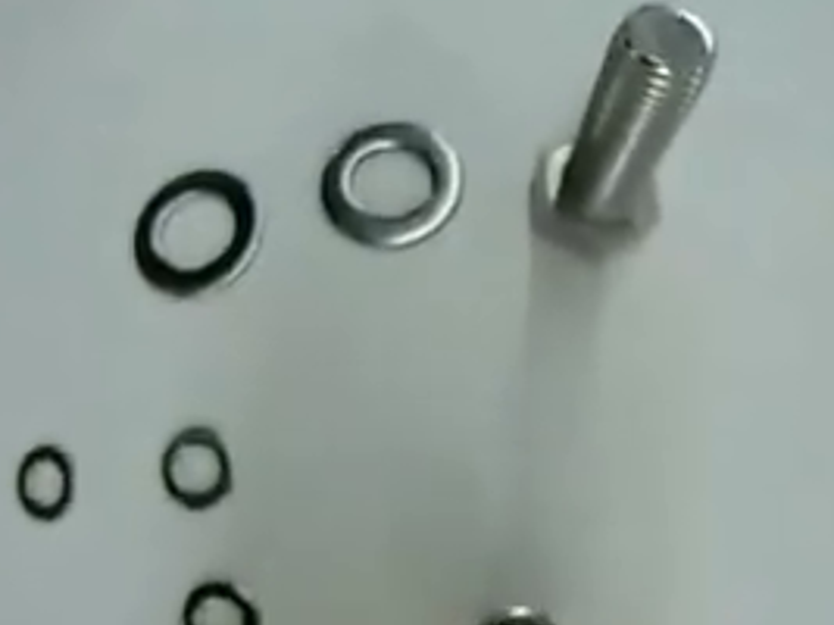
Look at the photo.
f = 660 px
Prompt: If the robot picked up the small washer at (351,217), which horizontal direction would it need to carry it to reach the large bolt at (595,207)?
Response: Right.

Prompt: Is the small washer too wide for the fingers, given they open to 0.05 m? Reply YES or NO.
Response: NO.

